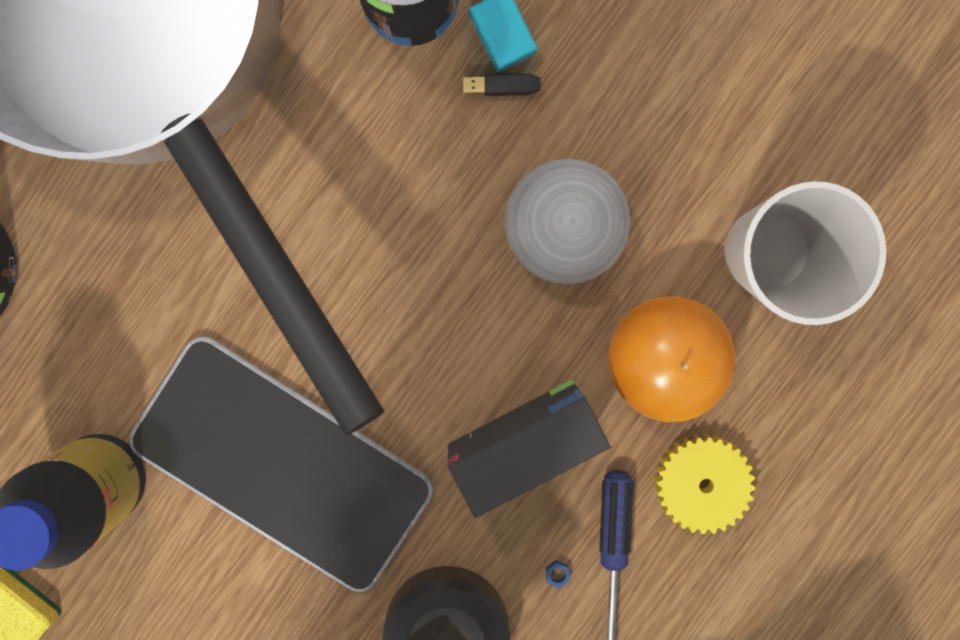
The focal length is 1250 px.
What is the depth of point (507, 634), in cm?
68.6
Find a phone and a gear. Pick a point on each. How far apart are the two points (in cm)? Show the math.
Phone: at (280, 464), depth ≈ 70.1 cm
Gear: at (712, 498), depth ≈ 70.3 cm
Gap across the image ≈ 24.3 cm
Depth gap = 70.3 − 70.1 = 0.2 cm
Straight-line distance = √(gap across the image² + depth gap²) = √(24.3² + 0.2²) = 24.3 cm
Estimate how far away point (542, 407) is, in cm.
66.8
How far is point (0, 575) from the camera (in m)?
0.694
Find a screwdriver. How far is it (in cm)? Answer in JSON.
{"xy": [615, 533], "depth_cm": 70.0}
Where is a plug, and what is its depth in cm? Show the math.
Position in the image: (502, 84)
Edge pixels: (463, 84), (539, 84)
Apparent span = 539 − 463 = 76 px
Actual span ≈ 4.2 cm
Depth = focal length × actual span / apparent span = 1250 × 4.2 / 76 = 69.1 cm
